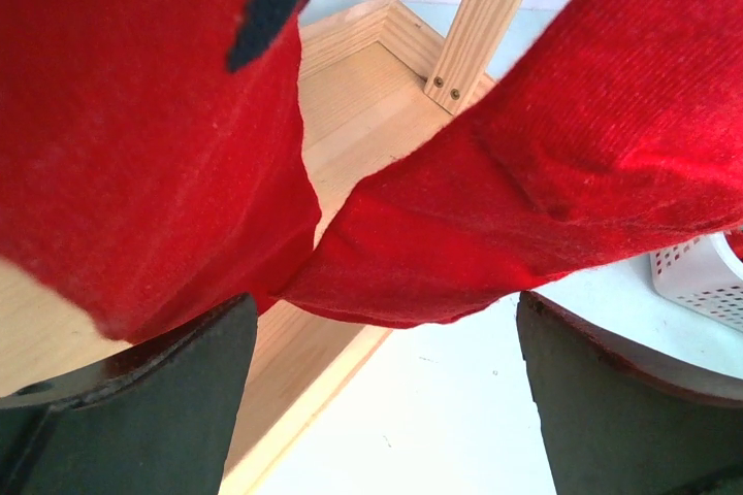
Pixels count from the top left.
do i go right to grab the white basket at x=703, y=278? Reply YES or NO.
YES

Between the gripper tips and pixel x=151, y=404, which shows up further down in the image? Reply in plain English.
Pixel x=151, y=404 is further down in the image.

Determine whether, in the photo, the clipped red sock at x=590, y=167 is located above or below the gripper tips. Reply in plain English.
The clipped red sock at x=590, y=167 appears above the gripper tips in the photo.

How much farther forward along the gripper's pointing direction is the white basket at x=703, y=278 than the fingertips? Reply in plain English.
The forward offset of the white basket at x=703, y=278 from the gripper's fingertips along the tool axis is 15.2 cm.

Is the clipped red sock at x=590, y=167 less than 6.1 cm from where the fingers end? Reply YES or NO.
NO

